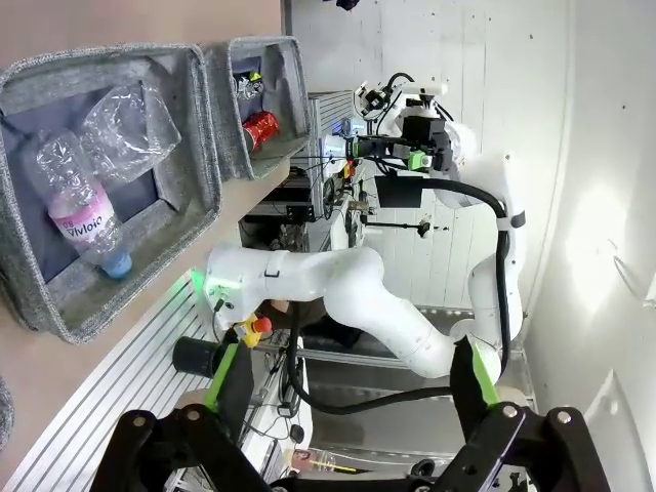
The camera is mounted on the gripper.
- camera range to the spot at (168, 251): 0.380 meters
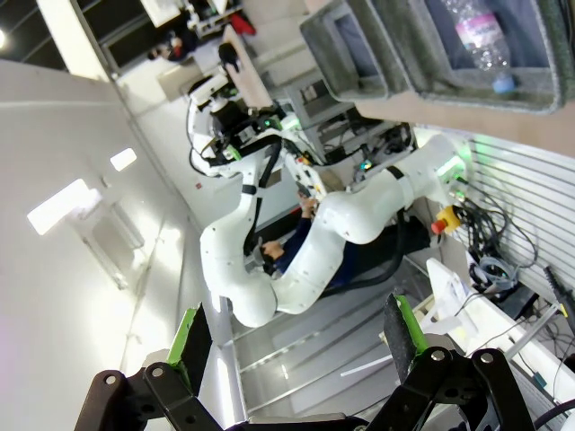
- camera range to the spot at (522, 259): 0.713 meters
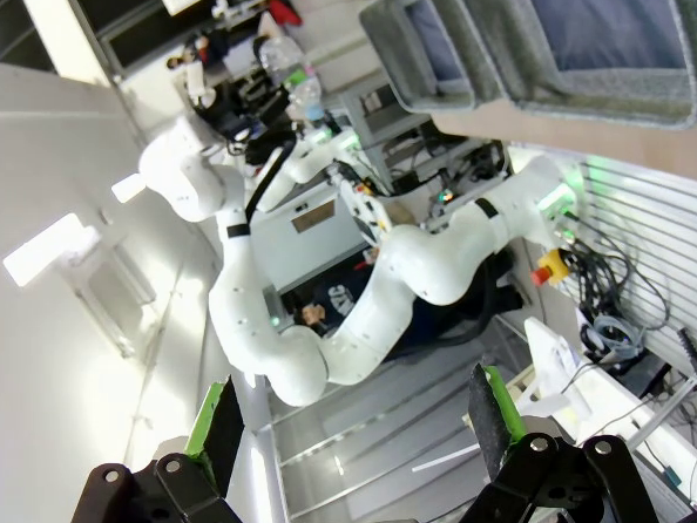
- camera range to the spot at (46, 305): 1.980 meters
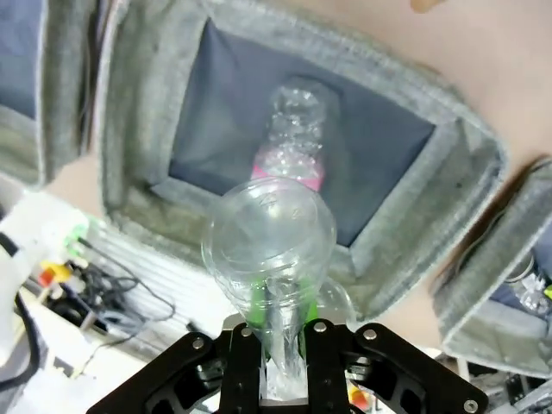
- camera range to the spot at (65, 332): 0.742 meters
